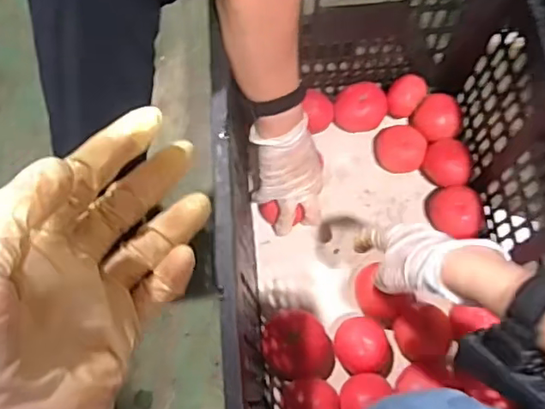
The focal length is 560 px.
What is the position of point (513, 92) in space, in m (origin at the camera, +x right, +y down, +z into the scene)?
(0.289, -0.135, 0.651)

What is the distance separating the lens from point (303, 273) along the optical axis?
0.78 m

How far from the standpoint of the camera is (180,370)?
0.79m

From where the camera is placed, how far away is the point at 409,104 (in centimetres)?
81.7

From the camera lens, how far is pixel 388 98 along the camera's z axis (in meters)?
0.82

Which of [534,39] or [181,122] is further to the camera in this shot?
[181,122]

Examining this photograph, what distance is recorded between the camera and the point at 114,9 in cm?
47.1

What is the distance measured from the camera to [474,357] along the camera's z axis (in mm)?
407

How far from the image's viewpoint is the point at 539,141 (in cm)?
60.0

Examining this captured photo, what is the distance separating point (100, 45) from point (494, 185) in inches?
20.14

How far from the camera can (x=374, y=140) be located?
0.83 m

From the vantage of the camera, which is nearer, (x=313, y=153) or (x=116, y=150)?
(x=116, y=150)

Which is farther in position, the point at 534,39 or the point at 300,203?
the point at 300,203

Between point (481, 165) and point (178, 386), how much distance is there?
51.8 centimetres

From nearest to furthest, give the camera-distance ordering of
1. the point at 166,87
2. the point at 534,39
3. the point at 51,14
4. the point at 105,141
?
the point at 105,141 → the point at 51,14 → the point at 534,39 → the point at 166,87

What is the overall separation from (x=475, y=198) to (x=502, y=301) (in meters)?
0.35

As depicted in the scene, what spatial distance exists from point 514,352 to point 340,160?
484 millimetres

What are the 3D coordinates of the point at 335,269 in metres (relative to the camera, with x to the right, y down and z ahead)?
(0.088, 0.090, 0.777)

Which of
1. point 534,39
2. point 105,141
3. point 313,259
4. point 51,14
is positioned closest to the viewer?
point 105,141

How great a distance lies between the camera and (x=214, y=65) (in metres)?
0.56

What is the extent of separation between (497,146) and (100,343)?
606mm

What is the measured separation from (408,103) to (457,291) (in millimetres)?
438

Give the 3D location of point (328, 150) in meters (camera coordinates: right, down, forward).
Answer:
(0.085, -0.083, 0.841)
